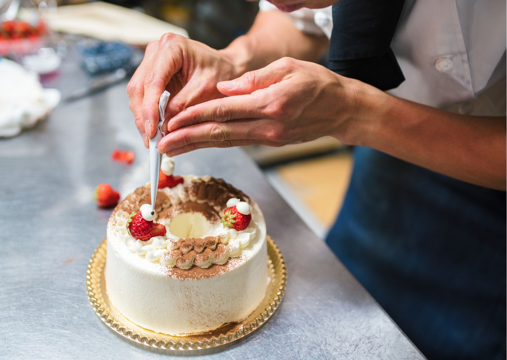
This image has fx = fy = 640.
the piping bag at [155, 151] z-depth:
65.6 cm
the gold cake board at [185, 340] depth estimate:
65.1 cm
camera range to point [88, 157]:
93.7 cm
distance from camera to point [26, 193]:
84.9 cm
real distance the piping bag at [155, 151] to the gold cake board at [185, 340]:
19.4 cm
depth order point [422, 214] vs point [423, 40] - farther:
Point [422, 214]
